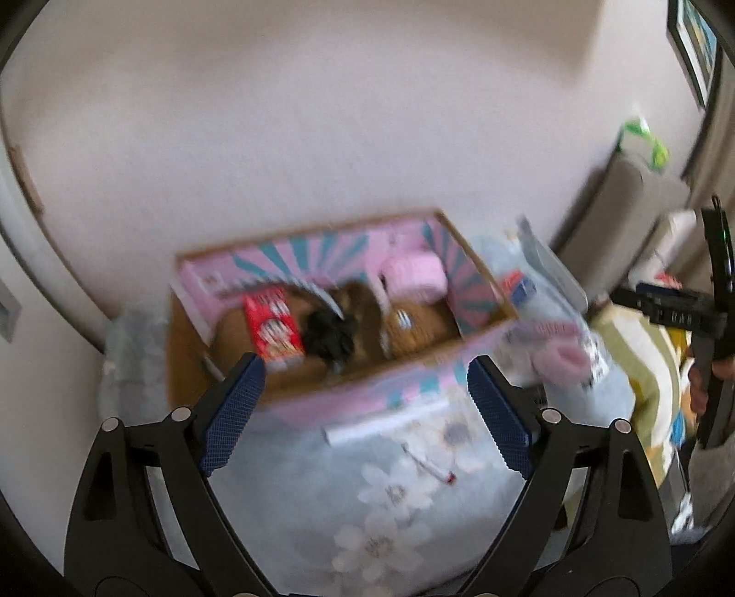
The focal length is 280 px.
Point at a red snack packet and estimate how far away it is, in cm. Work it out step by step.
Location: (273, 329)
Edges: (249, 332), (295, 320)
Size in pixels = √((295 - 249)² + (332 - 320)²) = 48 px
Real size ≈ 5.2 cm
Depth = focal length × real size / size in pixels = 280 × 5.2 / 48 = 30.3 cm
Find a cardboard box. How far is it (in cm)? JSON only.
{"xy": [483, 280], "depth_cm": 28.7}
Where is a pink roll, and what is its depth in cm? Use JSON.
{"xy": [415, 273], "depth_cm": 33.4}
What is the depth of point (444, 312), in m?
0.358
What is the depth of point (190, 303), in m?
0.262
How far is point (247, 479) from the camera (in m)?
0.246
